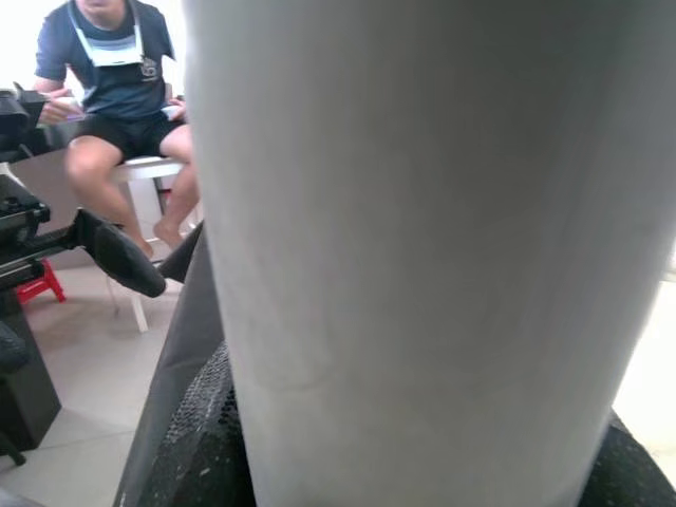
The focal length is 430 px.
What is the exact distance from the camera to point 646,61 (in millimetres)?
43

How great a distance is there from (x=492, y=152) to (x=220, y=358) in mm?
54

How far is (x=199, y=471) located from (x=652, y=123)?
2.80 inches

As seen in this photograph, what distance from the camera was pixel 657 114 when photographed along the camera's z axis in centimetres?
4.6

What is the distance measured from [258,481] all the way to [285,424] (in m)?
0.012

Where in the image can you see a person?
(111,64)

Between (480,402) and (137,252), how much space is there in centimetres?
23.3

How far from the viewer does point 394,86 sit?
0.146 ft

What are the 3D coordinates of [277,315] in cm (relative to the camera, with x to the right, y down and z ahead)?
(-0.8, 0.8, 5.8)

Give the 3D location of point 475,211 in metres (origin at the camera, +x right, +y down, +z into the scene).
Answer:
(0.015, -0.004, 0.047)

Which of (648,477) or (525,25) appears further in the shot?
(648,477)

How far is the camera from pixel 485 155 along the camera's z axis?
0.045 m

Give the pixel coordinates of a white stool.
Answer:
(149, 174)

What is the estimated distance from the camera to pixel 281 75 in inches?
1.85

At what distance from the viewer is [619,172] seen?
47 millimetres

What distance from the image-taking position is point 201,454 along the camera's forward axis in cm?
6.2

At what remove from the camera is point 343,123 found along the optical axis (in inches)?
1.83
